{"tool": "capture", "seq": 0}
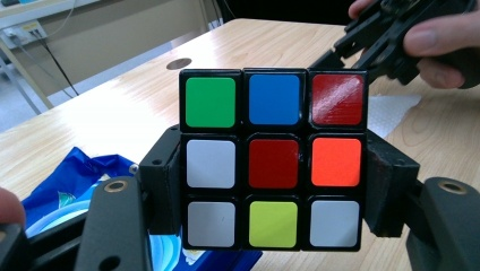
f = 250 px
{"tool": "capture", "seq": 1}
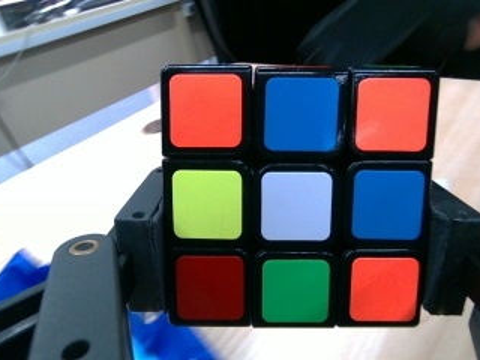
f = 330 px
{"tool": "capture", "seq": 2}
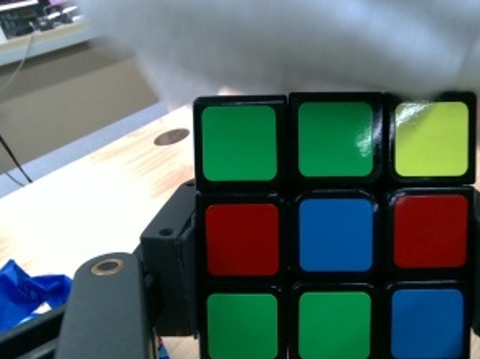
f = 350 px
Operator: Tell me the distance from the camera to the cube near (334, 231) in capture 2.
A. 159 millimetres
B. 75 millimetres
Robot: B
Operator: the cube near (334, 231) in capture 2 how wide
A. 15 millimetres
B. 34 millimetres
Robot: A
